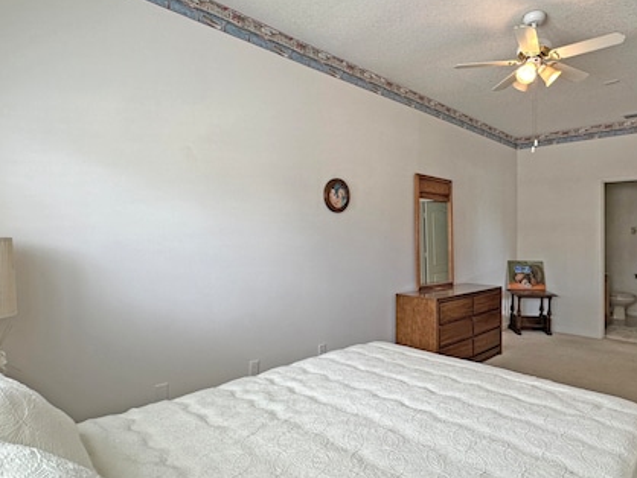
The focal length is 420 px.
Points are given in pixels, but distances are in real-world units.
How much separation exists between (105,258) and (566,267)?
5430 millimetres

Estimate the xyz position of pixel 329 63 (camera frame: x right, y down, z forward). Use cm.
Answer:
(11, -145, 339)

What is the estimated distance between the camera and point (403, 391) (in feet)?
6.10

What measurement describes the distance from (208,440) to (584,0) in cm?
300

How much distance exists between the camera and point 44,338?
2.22m

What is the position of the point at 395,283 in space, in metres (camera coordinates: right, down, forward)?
(0.76, 0.43, 3.97)

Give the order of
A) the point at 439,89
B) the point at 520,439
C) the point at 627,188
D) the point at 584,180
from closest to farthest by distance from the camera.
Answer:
the point at 520,439
the point at 439,89
the point at 584,180
the point at 627,188

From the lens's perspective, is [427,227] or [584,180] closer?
[427,227]

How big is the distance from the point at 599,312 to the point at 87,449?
5.70 m

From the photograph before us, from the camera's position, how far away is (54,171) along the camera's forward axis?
2223mm

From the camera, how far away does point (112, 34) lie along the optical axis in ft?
7.80

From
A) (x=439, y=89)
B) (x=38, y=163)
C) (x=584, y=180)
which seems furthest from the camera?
(x=584, y=180)

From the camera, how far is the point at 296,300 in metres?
3.20

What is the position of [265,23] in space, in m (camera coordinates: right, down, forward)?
(-0.35, -1.51, 2.94)

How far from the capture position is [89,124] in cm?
232

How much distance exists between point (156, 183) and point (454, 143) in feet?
11.1

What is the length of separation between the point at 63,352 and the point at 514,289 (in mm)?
4953

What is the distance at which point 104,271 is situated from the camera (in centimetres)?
238

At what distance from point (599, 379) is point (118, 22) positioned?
15.2 ft

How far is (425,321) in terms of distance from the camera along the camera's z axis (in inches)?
146

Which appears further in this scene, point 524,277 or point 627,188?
point 627,188

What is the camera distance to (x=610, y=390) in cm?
340

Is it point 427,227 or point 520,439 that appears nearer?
point 520,439
